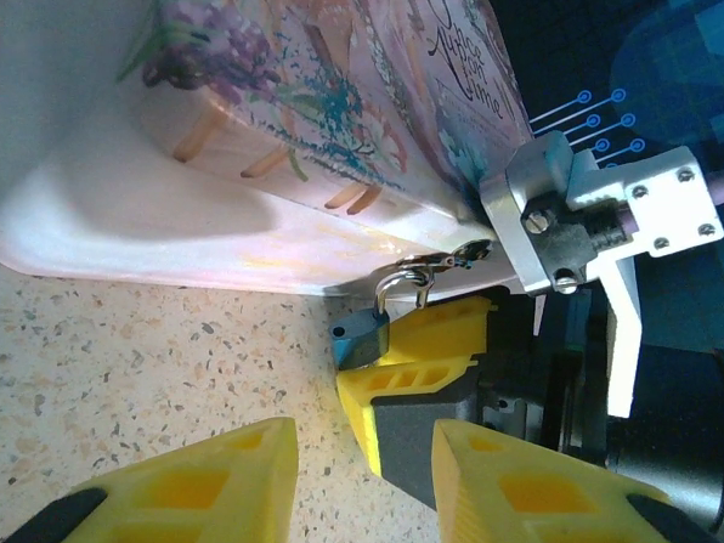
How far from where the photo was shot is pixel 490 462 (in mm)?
72

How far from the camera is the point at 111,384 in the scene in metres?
0.13

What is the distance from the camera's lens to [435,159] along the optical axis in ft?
0.43

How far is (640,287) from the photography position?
2.126ft

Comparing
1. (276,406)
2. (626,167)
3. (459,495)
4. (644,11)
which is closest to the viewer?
(459,495)

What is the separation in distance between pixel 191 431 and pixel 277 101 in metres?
0.11

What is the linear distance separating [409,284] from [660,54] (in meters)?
0.64

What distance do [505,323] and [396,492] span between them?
0.307 ft

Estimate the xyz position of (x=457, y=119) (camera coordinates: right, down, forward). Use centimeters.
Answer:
(3.2, -5.0, 15.6)

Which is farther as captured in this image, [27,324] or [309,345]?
[309,345]

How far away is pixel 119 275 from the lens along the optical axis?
0.13 m

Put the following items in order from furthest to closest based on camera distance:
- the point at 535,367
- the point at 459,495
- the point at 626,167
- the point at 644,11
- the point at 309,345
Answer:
the point at 644,11 > the point at 309,345 > the point at 535,367 > the point at 626,167 > the point at 459,495

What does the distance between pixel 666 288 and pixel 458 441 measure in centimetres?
67.8

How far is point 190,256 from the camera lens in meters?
0.13

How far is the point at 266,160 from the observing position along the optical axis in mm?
85

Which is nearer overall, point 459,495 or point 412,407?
point 459,495

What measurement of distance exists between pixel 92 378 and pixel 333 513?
0.10 m

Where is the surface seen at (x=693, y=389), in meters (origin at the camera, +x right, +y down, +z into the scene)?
(0.102, 0.036, 0.145)

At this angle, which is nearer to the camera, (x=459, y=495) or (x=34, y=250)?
(x=459, y=495)

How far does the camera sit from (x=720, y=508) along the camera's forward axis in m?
0.14

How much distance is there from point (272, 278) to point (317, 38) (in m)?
0.09

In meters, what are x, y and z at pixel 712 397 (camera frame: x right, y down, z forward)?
(0.106, 0.038, 0.142)

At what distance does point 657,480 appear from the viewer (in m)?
0.14
